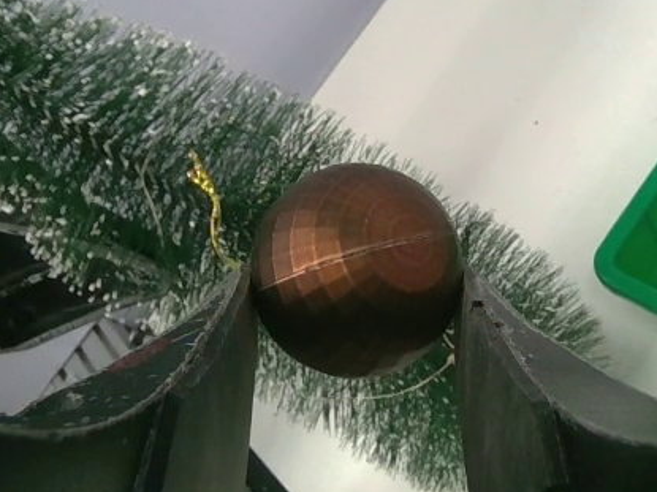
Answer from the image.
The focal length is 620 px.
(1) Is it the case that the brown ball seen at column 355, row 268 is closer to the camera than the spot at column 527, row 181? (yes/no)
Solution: yes
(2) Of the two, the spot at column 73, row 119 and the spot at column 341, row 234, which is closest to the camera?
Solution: spot at column 341, row 234
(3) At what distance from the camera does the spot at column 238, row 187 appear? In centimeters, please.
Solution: 19.8
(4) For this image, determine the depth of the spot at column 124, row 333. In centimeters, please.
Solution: 69.7
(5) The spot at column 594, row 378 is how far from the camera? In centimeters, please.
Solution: 8.5
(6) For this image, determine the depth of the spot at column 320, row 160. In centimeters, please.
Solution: 20.4
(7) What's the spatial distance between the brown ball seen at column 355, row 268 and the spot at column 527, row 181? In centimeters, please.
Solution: 38.7
